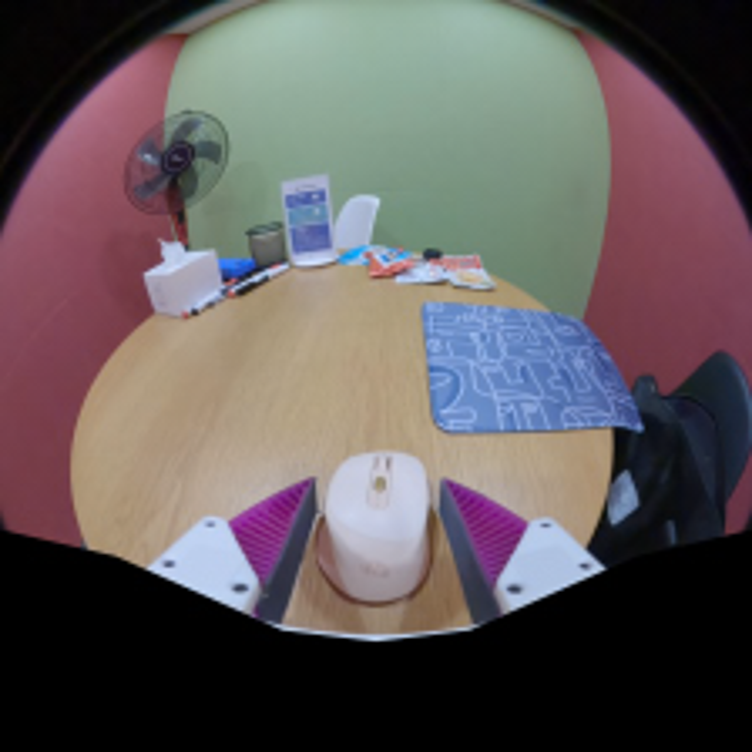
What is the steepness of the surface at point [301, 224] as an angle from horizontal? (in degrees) 86 deg.
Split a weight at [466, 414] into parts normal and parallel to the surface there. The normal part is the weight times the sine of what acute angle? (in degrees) 89 deg.
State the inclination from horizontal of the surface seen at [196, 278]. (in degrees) 87 deg.
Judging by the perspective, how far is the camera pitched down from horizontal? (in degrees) 40 deg.
